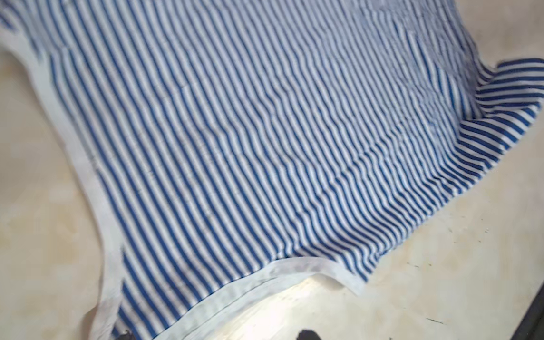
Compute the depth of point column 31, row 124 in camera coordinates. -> The camera sees point column 31, row 124 at a depth of 19.5 centimetres.
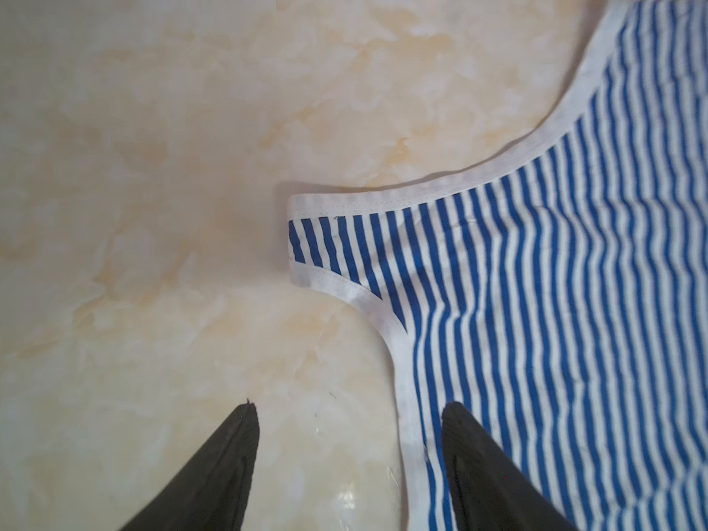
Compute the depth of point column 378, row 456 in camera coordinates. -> The camera sees point column 378, row 456 at a depth of 17.7 centimetres.
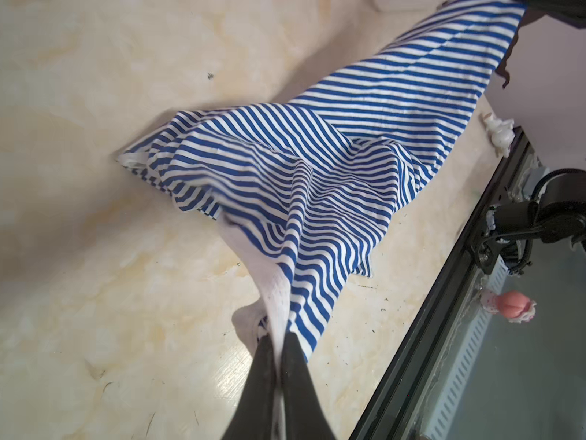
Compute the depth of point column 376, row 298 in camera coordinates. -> The camera sees point column 376, row 298 at a depth of 34.8 centimetres.
